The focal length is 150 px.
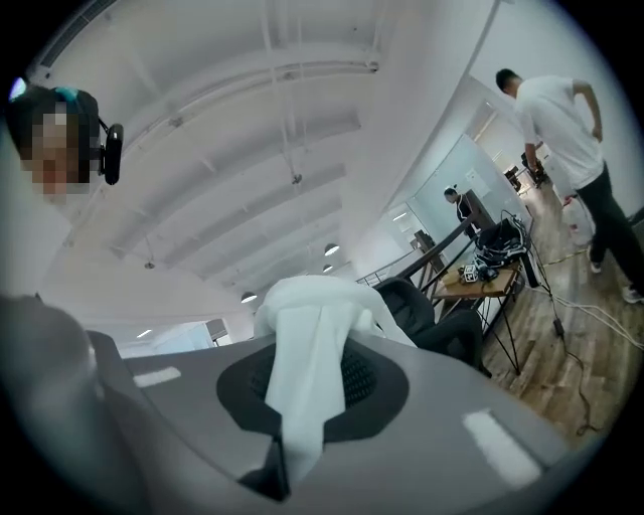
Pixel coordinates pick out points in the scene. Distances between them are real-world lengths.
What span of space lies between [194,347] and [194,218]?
564.6cm

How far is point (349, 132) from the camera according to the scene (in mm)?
2473

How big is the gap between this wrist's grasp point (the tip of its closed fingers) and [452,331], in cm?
33.2

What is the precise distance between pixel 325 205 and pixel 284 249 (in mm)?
2316

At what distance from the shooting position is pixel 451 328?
0.24 metres

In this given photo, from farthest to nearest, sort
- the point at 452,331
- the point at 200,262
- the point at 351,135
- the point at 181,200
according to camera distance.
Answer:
the point at 200,262, the point at 351,135, the point at 181,200, the point at 452,331

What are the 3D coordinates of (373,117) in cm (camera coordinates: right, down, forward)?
(96.7, -242.2, 207.7)

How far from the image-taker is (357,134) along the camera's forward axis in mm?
2679

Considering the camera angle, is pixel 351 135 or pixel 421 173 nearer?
pixel 351 135

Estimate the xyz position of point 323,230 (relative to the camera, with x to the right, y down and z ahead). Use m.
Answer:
(0.161, -0.903, 6.085)

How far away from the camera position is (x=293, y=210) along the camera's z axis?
13.899ft

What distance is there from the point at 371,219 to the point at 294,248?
10.623 feet

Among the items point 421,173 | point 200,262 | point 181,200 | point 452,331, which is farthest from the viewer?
point 200,262

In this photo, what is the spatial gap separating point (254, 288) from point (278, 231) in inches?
138.28

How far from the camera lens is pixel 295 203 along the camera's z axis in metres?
3.99

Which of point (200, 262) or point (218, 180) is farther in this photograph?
point (200, 262)

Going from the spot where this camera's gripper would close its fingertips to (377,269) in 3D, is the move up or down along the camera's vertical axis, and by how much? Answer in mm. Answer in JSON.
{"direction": "down", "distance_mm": 585}

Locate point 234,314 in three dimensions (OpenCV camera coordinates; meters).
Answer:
(-3.661, 2.659, 5.829)

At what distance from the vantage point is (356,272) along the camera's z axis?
8.22 metres

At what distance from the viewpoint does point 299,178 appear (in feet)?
7.53

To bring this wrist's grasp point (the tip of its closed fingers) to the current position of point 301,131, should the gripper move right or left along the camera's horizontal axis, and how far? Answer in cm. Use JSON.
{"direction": "left", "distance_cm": 30.8}

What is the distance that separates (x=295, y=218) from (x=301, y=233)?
893 mm

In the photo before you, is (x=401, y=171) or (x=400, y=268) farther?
(x=400, y=268)

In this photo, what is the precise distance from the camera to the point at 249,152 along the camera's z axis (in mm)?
2140

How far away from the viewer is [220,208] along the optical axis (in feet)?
9.45

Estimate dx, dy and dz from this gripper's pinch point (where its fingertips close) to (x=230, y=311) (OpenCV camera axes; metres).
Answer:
(-3.589, 2.317, 5.337)

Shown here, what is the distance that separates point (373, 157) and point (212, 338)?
8.29m
